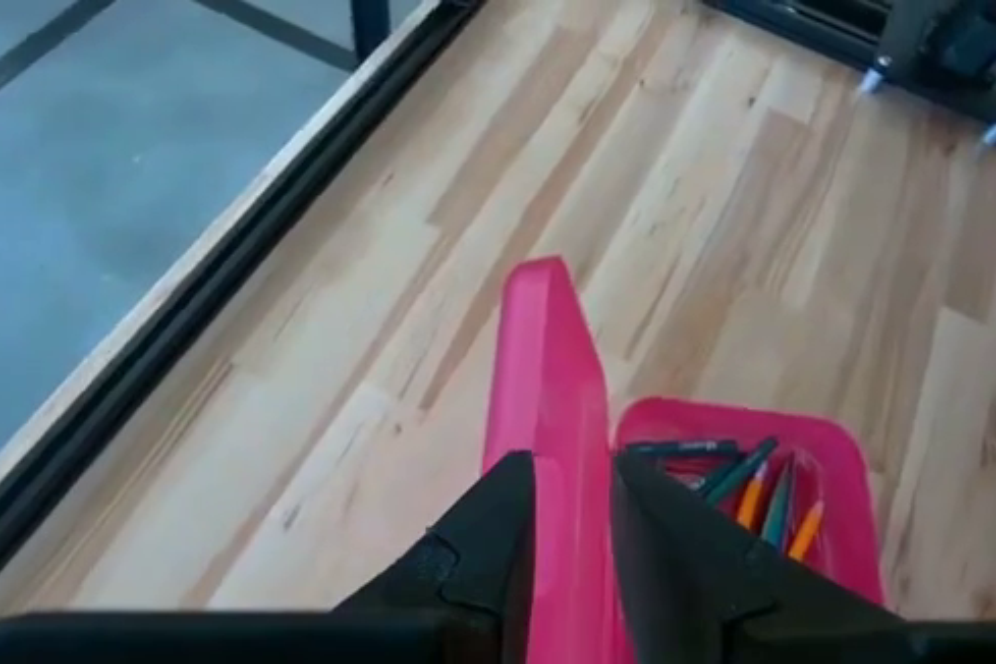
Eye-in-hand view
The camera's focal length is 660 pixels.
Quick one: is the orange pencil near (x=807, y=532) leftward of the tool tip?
No
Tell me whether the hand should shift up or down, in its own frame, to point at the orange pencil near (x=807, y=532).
You'd move down.
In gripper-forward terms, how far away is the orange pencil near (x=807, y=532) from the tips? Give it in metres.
Close to 0.222 metres.
